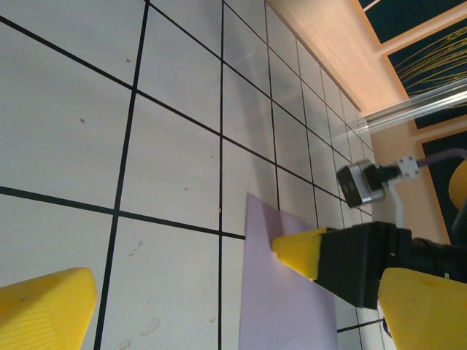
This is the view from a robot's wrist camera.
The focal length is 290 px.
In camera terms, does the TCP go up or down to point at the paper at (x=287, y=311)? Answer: Down, as the camera sees it.
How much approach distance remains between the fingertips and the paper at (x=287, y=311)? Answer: About 14.2 cm, forward only.
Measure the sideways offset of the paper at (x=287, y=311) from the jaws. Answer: Around 5.7 cm to the right.
